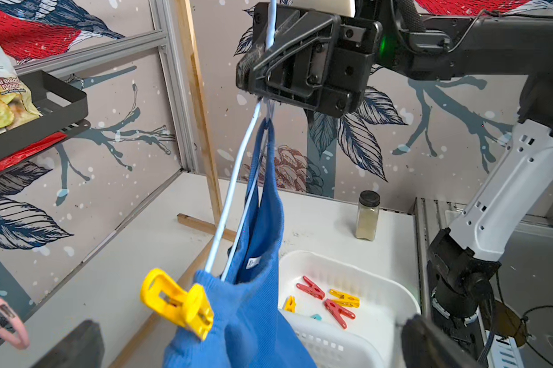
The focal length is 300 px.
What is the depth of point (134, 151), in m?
0.902
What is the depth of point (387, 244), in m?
0.690
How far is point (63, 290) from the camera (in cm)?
65.3
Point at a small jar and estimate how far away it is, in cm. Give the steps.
Pixel: (369, 197)
Endpoints: (365, 239), (370, 190)
Size in the image = √((370 − 365)² + (239 − 190)²) = 49 px
Real size ≈ 11.1 cm
Distance from the camera = focal length × real size / size in the image = 300 × 11.1 / 49 = 68.0 cm
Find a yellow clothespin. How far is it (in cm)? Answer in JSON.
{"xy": [351, 301], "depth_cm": 56.0}
